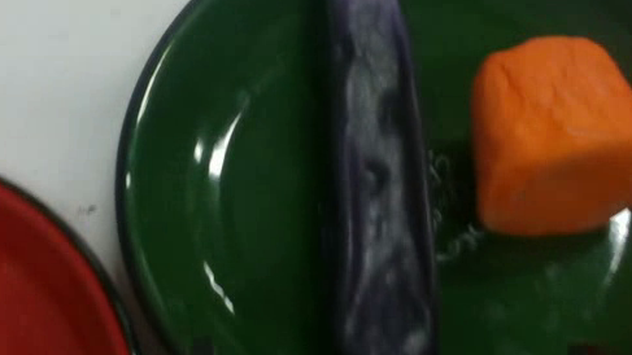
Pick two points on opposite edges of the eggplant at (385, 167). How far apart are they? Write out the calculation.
Real span ~ 3.1 cm
Opposite edges: (333, 171), (426, 164)
Span in pixels = sqrt((426 - 333)**2 + (171 - 164)**2) = 93 px
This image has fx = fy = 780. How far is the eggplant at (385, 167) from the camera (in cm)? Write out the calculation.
Distance = focal length * real span / span in pixels = 780 * 3.1 / 93 = 26.0 cm
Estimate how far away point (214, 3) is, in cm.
30.0
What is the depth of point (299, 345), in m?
0.286
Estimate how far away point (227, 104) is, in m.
0.315
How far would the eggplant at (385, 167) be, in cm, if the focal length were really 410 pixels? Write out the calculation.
Distance = focal length * real span / span in pixels = 410 * 3.1 / 93 = 13.7 cm
